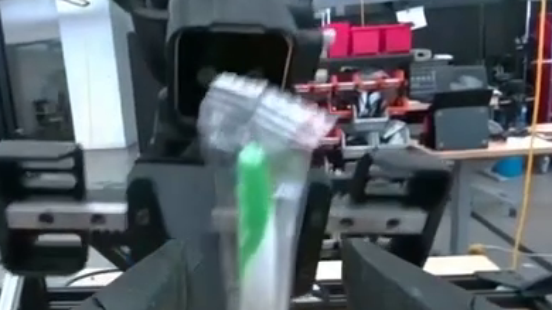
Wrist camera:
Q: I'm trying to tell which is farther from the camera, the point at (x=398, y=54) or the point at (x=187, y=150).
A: the point at (x=398, y=54)
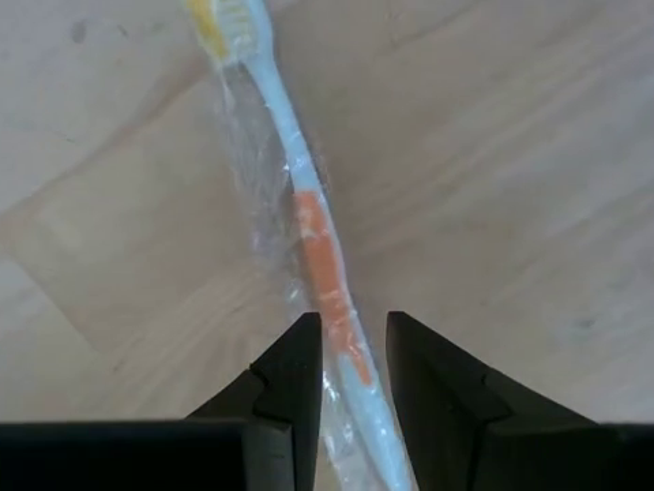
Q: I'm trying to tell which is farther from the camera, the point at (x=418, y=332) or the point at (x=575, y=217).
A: the point at (x=575, y=217)
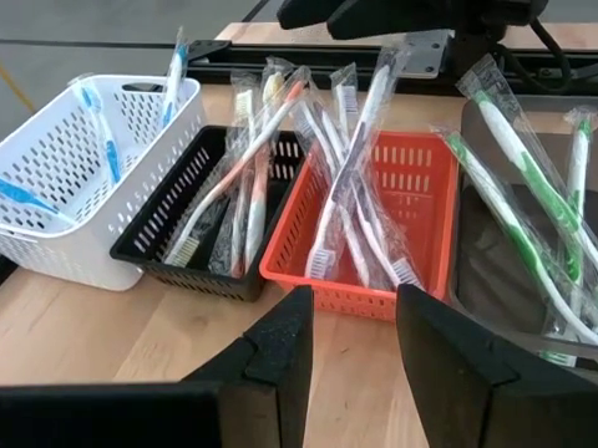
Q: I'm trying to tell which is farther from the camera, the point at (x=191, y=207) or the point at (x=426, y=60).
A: the point at (x=426, y=60)
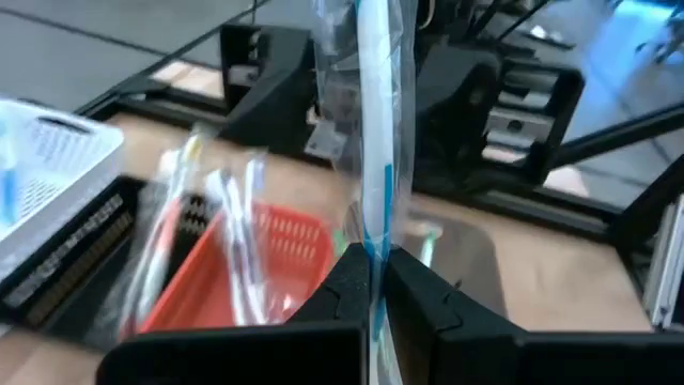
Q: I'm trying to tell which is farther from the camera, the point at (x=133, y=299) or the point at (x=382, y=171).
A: the point at (x=133, y=299)
